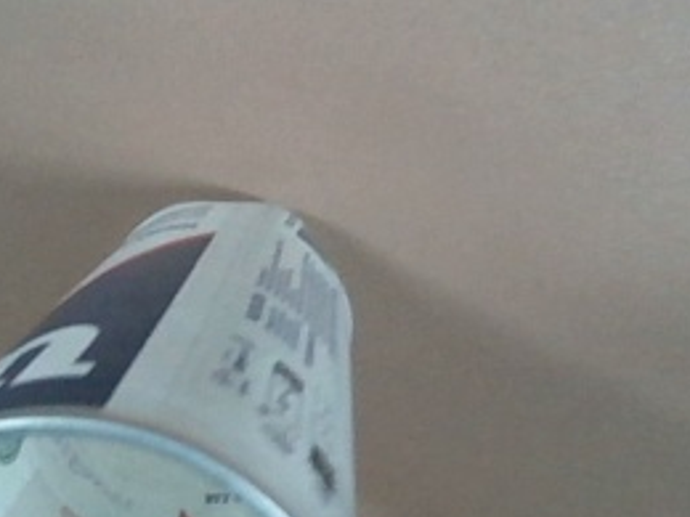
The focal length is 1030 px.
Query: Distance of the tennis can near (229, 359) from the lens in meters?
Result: The tennis can near (229, 359) has a depth from the camera of 0.173 m.
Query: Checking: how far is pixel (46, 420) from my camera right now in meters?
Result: The distance from the camera to pixel (46, 420) is 0.143 m.
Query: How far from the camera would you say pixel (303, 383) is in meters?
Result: Seen from the camera, pixel (303, 383) lies at a depth of 0.190 m.
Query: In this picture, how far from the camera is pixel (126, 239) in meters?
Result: Pixel (126, 239) has a depth from the camera of 0.300 m.
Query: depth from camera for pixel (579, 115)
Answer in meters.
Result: Measured from the camera, pixel (579, 115) is 0.317 m away.
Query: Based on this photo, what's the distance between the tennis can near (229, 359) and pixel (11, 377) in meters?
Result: A string stretched from the tennis can near (229, 359) to pixel (11, 377) would measure 0.036 m.
